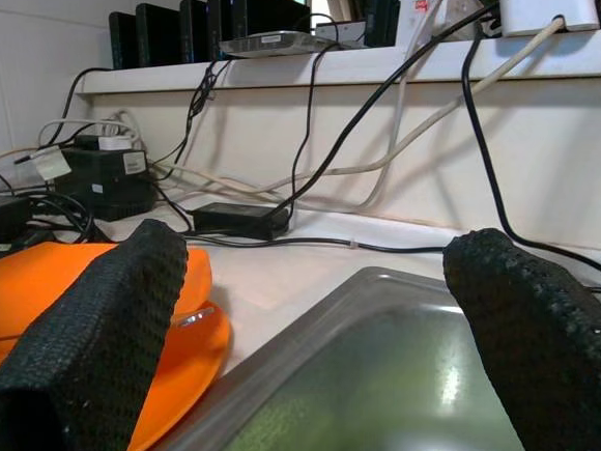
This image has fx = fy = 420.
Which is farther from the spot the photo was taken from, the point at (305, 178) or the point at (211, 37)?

The point at (211, 37)

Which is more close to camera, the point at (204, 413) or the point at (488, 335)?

The point at (488, 335)

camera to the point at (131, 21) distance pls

0.764 m

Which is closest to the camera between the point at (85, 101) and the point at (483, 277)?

The point at (483, 277)

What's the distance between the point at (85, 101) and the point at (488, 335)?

0.902 m

